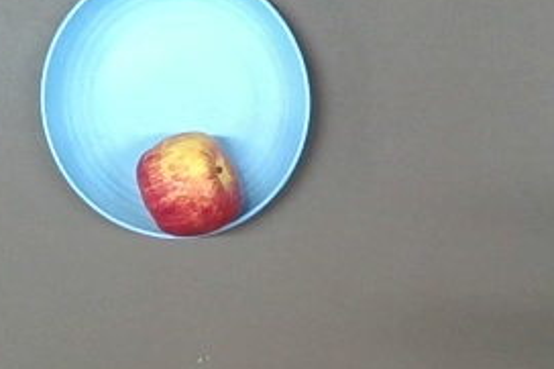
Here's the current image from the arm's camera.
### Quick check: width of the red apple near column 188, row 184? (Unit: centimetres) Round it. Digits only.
7

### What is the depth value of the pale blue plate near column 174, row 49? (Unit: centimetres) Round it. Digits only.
59

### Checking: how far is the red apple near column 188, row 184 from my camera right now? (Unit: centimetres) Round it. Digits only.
54

